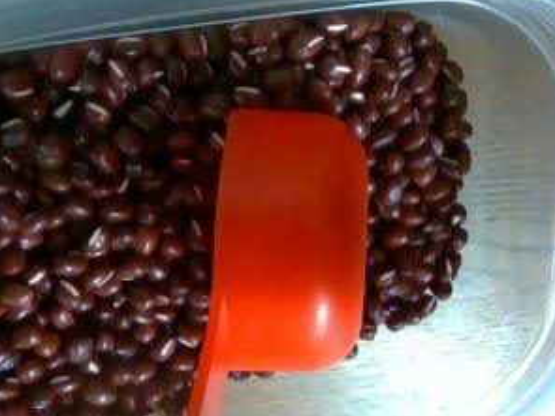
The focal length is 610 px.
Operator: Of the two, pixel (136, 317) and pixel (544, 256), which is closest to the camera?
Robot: pixel (136, 317)
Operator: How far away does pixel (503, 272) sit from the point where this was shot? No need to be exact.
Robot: approx. 0.22 metres
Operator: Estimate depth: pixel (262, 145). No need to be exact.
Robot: approx. 0.12 metres
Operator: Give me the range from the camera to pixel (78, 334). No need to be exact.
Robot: approx. 0.13 metres
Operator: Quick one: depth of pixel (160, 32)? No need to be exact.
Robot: approx. 0.12 metres
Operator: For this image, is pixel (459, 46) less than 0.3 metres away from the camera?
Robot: yes
